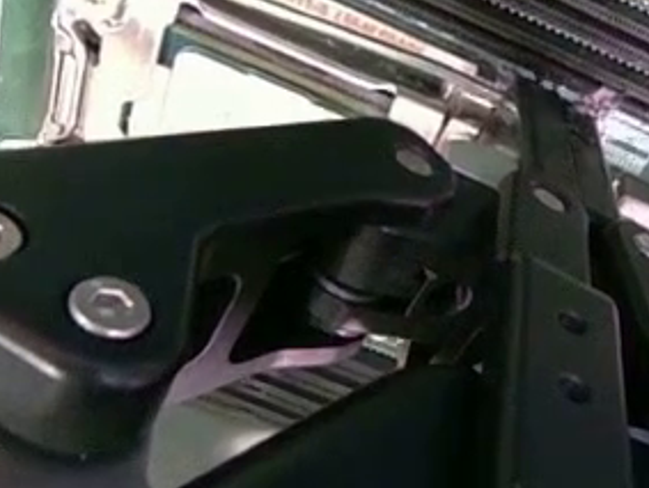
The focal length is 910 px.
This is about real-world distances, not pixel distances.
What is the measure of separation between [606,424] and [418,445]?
17mm

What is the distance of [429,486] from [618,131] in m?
0.101

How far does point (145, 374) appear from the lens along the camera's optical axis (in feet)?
0.240

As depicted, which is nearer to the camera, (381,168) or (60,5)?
(381,168)

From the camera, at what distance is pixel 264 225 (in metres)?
0.094

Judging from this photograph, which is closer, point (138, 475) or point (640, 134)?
point (138, 475)

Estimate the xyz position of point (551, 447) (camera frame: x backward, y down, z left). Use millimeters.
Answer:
(-72, 17, -18)

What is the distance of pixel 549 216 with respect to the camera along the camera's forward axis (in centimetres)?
11.5

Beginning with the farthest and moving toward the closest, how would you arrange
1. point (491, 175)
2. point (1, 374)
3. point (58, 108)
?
1. point (58, 108)
2. point (491, 175)
3. point (1, 374)

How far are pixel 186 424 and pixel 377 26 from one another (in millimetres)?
130

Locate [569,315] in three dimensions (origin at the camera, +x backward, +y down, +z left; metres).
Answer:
(-0.091, 0.007, -0.025)

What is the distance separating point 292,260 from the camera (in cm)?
10.8

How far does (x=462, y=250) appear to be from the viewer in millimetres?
112

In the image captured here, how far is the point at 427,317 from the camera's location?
0.373 feet

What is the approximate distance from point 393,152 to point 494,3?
48 millimetres

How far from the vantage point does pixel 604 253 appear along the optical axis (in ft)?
0.384

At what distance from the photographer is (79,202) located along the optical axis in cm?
8.5

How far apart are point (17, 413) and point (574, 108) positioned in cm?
10.6

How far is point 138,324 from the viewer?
76 mm

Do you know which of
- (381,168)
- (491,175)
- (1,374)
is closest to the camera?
(1,374)

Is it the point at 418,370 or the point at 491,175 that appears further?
the point at 491,175

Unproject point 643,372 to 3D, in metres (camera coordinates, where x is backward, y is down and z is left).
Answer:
(-0.099, 0.015, -0.036)
